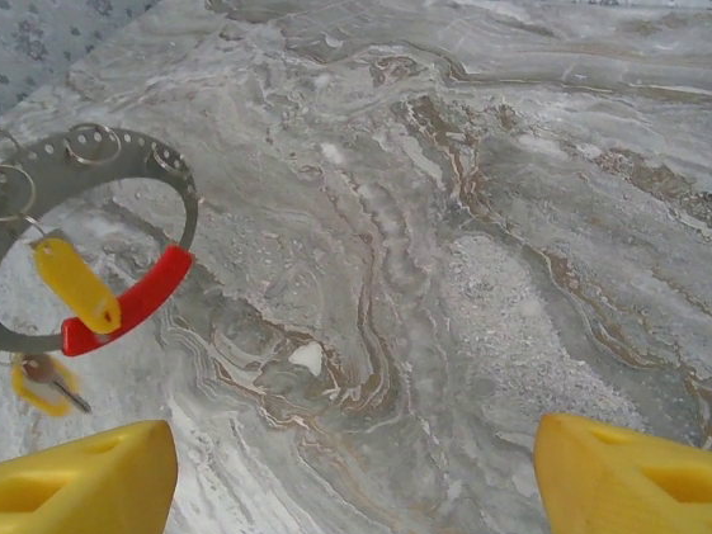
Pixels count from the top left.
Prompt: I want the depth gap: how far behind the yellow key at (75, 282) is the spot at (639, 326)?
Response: 0.060 meters farther.

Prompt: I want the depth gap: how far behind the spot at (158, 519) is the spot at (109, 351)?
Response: 0.229 meters farther.

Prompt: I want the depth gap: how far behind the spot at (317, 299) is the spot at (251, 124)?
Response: 0.135 meters farther.

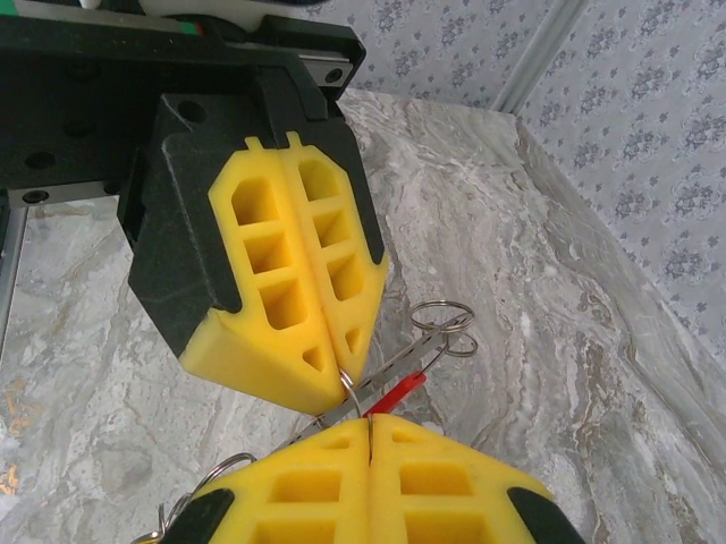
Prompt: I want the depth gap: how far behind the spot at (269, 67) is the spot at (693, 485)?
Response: 0.296 meters farther.

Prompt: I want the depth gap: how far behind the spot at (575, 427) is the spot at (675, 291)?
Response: 0.203 meters farther.

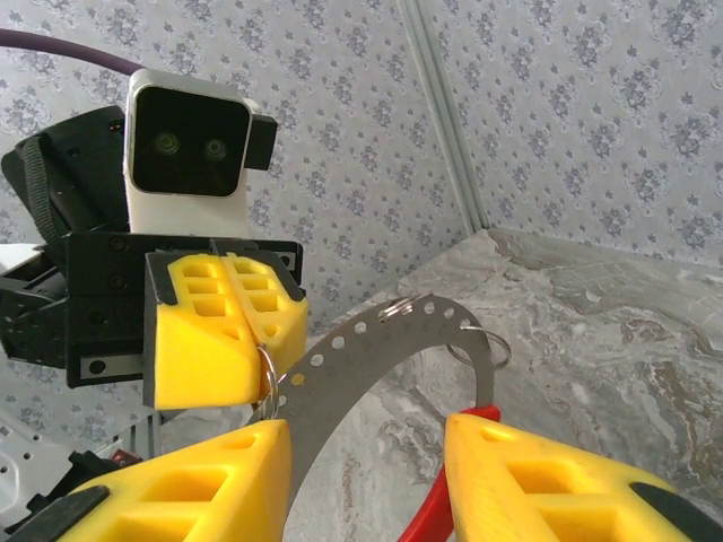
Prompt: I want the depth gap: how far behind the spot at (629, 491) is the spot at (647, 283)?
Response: 0.517 meters farther.

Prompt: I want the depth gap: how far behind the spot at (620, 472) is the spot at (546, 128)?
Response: 0.639 meters farther.

